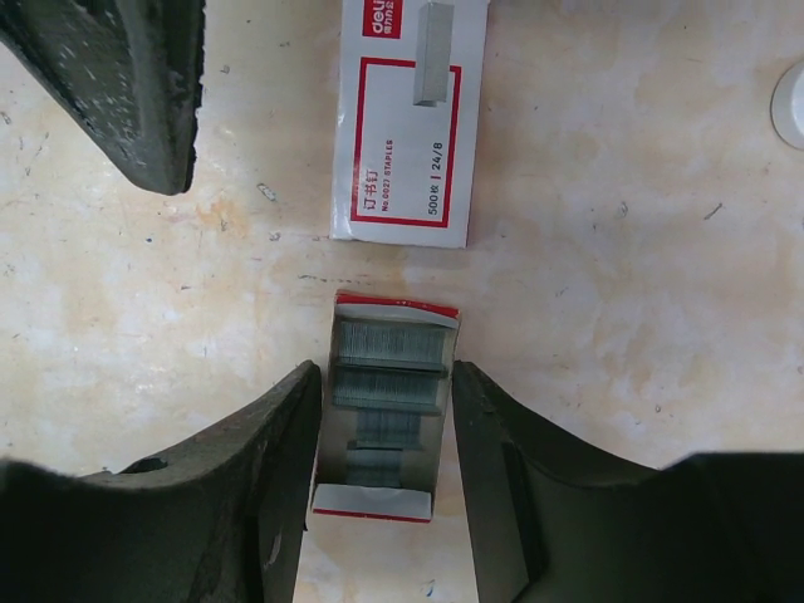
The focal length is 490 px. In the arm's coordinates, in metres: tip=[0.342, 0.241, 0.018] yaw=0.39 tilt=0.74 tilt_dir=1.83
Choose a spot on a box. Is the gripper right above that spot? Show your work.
Box: at (411, 53)
Where the gripper would land: (389, 371)
Gap right in the picture ≈ 0.007 m
Gap up in the picture ≈ 0.092 m
Picture right, in the arm's axes = (cos(yaw), sin(yaw)) = (cos(0.39), sin(0.39)) = (0.925, 0.380)
Picture up, in the arm's axes = (-sin(yaw), cos(yaw)) = (-0.380, 0.925)
Move = gap right × picture right + gap up × picture up = 0.007 × (0.925, 0.380) + 0.092 × (-0.380, 0.925) = (-0.028, 0.088) m
Goal = tip + move = (0.342, 0.241) + (-0.028, 0.088) = (0.314, 0.329) m
Distance to move = √((-0.028)² + 0.088²) = 0.092 m
Lined up (within 0.02 m)? 0.092 ≥ 0.02, so no
